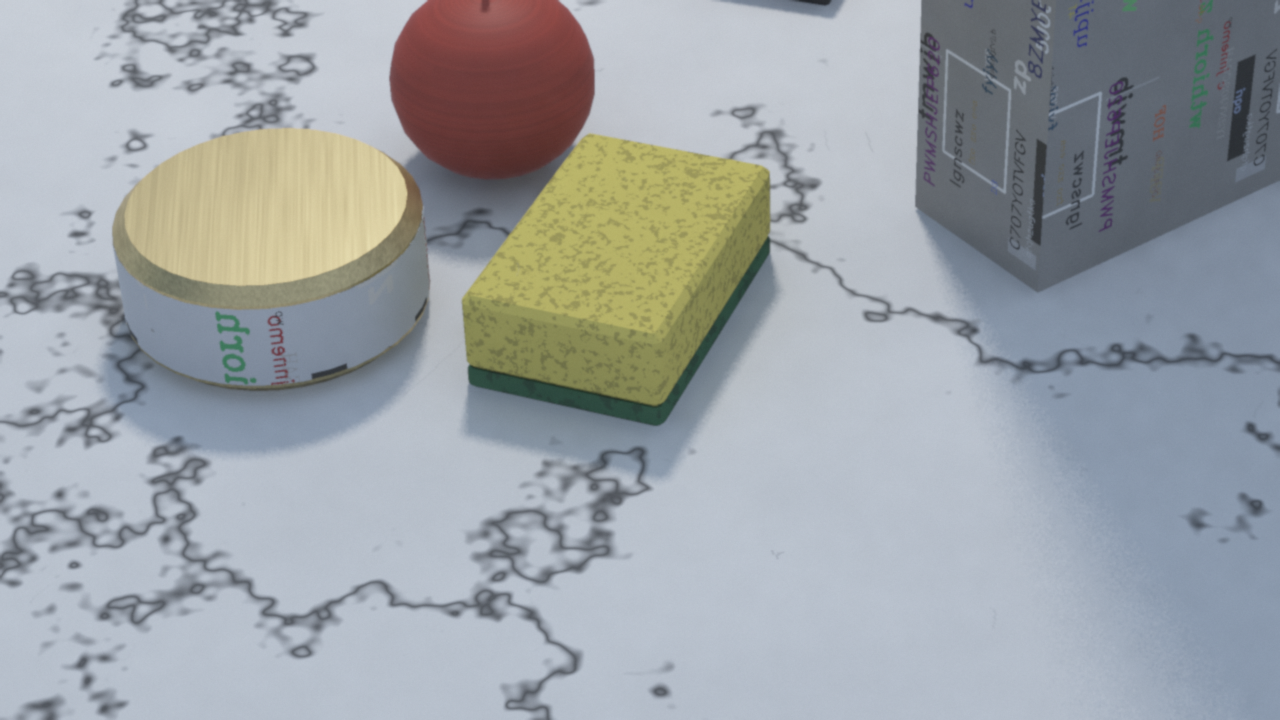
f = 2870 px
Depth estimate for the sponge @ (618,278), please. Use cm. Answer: 76.0 cm.
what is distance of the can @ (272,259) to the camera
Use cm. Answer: 76.3 cm.
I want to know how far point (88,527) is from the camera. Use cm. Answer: 73.1 cm.
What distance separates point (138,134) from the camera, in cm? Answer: 88.1 cm.
